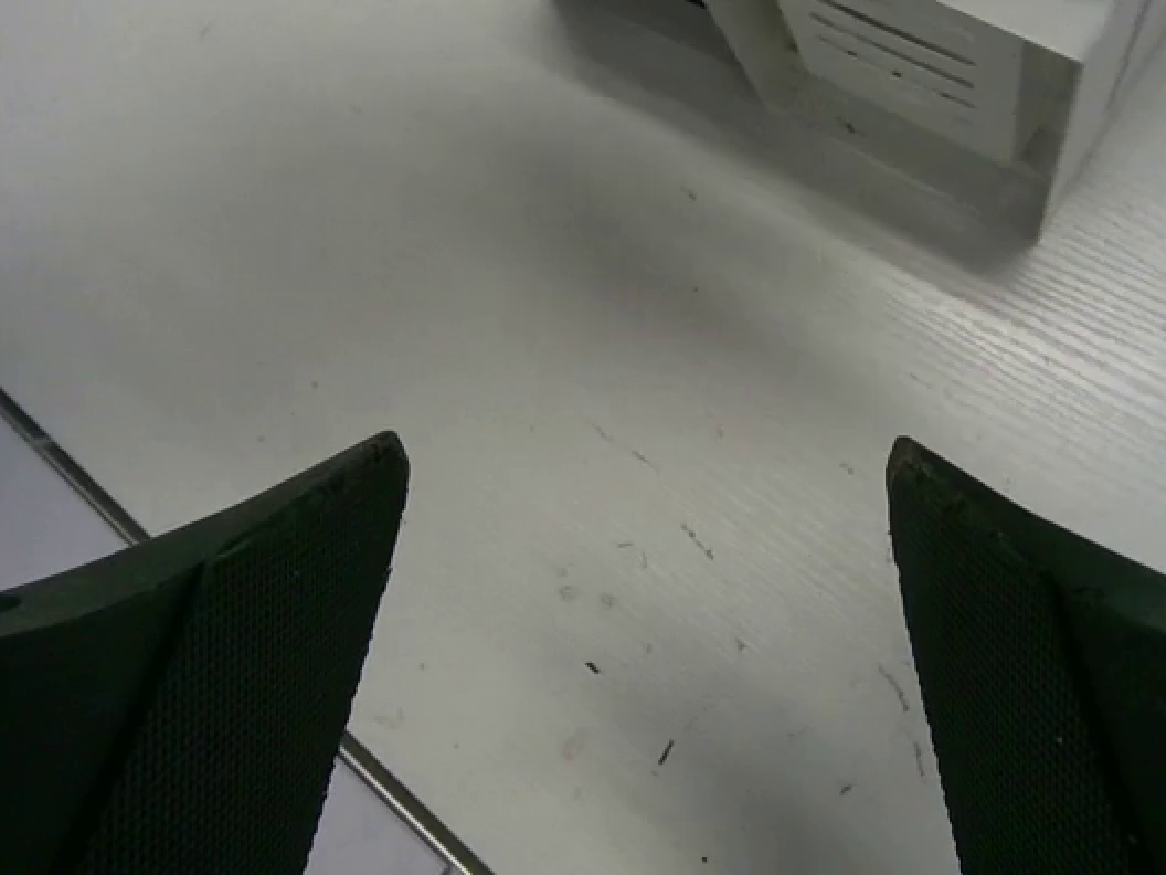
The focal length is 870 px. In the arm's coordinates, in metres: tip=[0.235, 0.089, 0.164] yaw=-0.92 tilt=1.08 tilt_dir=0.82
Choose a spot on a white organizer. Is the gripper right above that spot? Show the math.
White organizer: pixel (913, 45)
Spot straight below the gripper: (796, 479)
Error right in the picture ≈ 0.046 m
Error up in the picture ≈ 0.107 m
Picture right, in the arm's axes = (cos(yaw), sin(yaw)) = (cos(-0.92), sin(-0.92)) = (0.606, -0.796)
Picture up, in the arm's axes = (-sin(yaw), cos(yaw)) = (0.796, 0.606)
Move = error right × picture right + error up × picture up = 0.046 × (0.606, -0.796) + 0.107 × (0.796, 0.606) = (0.113, 0.028) m
Goal = tip + move = (0.235, 0.089) + (0.113, 0.028) = (0.348, 0.117) m
Distance to move = √(0.113² + 0.028²) = 0.116 m
Lined up (within 0.02 m)? 0.116 ≥ 0.02, so no
